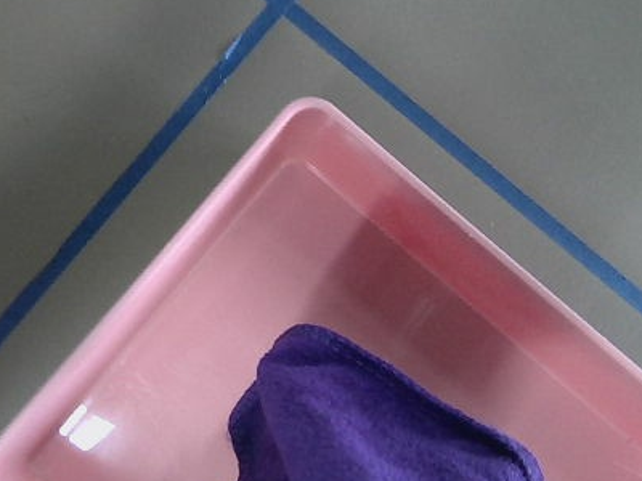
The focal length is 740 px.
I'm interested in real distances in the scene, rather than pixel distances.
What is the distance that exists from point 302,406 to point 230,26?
0.26 metres

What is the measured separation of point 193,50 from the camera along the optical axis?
0.41 m

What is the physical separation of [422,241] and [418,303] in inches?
1.39

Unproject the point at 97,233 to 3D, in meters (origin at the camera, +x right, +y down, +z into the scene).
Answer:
(-0.122, -0.004, 0.401)

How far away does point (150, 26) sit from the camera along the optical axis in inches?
15.96

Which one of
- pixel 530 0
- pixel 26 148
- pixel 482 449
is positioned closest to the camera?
pixel 482 449

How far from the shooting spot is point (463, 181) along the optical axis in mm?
421

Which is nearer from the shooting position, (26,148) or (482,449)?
(482,449)

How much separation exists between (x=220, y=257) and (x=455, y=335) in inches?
5.41

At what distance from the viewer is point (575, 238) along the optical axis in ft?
1.40

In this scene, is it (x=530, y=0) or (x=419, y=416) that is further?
(x=530, y=0)

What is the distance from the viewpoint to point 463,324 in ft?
1.37

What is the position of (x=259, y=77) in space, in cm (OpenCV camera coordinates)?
(-3.4, -9.0, 41.1)

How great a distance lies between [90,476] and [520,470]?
25.9 cm

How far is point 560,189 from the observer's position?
42.7 centimetres

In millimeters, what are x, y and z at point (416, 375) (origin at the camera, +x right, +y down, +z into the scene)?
(53, 75, 414)

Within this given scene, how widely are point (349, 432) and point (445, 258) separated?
21.7 centimetres

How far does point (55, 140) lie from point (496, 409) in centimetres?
28.6

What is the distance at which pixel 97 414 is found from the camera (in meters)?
0.40

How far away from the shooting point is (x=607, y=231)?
42.9 cm

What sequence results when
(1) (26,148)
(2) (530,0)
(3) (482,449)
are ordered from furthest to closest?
(2) (530,0) → (1) (26,148) → (3) (482,449)

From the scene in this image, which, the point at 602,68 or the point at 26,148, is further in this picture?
the point at 602,68

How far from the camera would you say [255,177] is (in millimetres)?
402
